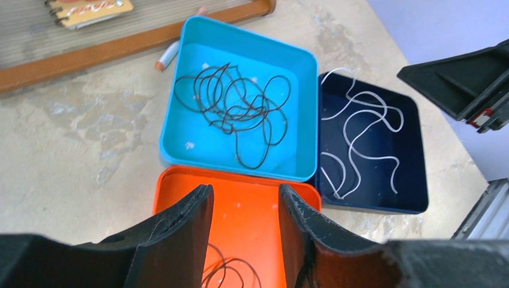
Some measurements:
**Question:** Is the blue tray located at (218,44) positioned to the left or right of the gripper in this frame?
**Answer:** left

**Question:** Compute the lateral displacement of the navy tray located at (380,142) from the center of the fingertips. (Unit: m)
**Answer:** 0.217 to the right

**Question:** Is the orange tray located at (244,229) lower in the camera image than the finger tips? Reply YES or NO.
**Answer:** YES

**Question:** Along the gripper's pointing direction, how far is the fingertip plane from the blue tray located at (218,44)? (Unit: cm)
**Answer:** 26.8

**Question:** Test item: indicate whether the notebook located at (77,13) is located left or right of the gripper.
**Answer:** left

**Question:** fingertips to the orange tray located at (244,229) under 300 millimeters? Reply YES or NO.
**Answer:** YES

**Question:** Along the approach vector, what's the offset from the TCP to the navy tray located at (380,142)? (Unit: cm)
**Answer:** 21.8

